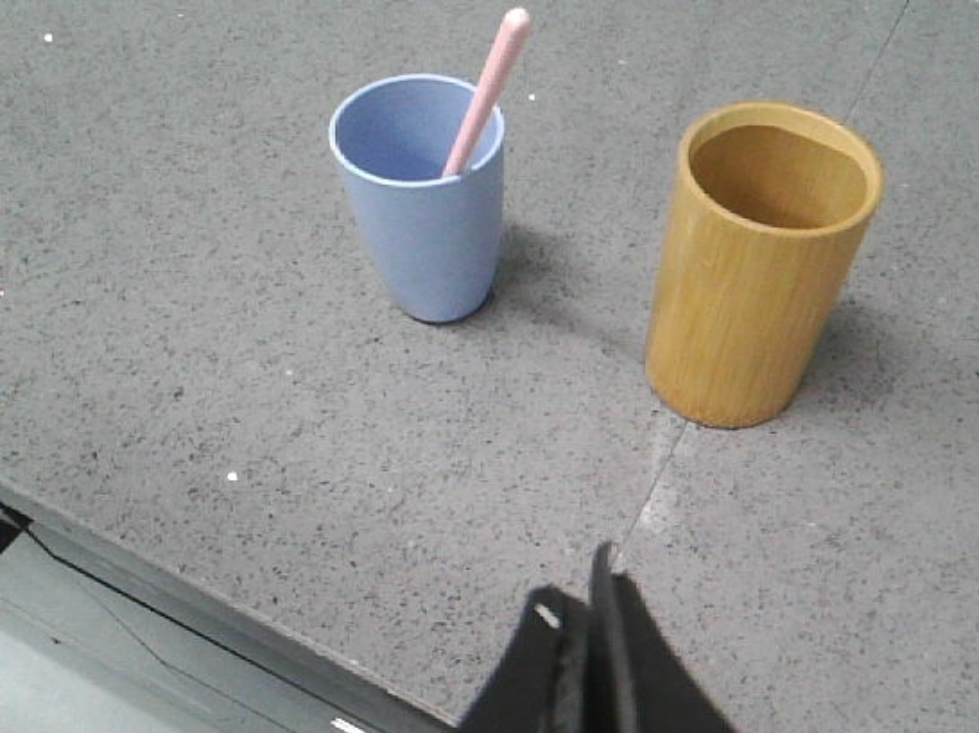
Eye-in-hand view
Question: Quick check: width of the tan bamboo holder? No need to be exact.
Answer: 3 inches

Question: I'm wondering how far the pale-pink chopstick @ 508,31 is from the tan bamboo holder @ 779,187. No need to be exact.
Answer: 6 inches

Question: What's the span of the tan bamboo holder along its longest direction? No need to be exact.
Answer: 6 inches

